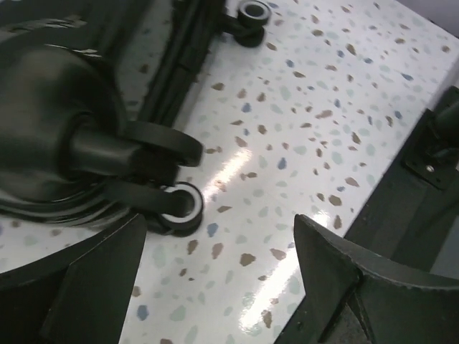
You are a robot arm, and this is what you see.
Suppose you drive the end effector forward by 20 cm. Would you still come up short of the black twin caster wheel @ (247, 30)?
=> Yes
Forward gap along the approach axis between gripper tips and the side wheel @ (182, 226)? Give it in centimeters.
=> Around 9.1 cm forward.
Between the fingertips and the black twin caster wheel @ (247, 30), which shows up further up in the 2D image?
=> The black twin caster wheel @ (247, 30) is further up in the 2D image.
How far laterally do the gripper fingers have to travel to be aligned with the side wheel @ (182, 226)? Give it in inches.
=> From here, 2.0 in to the left.
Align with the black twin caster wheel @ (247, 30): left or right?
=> Easy: right.
